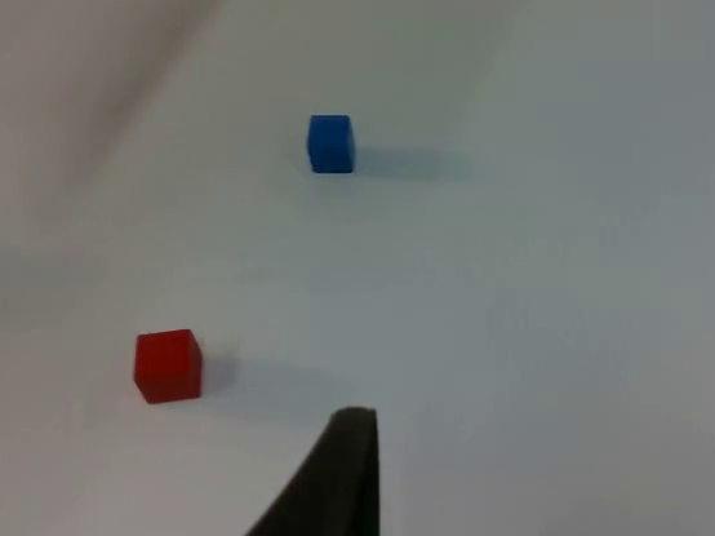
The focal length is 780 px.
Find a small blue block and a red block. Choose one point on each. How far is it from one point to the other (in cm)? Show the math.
Small blue block: pixel (331, 145), depth ~ 53.1 cm
Red block: pixel (168, 355), depth ~ 42.8 cm
Difference across the image ~ 15.0 cm
Depth difference = 53.1 - 42.8 = 10.3 cm
Straight-line distance = sqrt(difference across the image**2 + depth difference**2) = sqrt(15.0**2 + 10.3**2) = 18.2 cm
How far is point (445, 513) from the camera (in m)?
0.39
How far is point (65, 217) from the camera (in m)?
0.53
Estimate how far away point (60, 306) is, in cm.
48.6
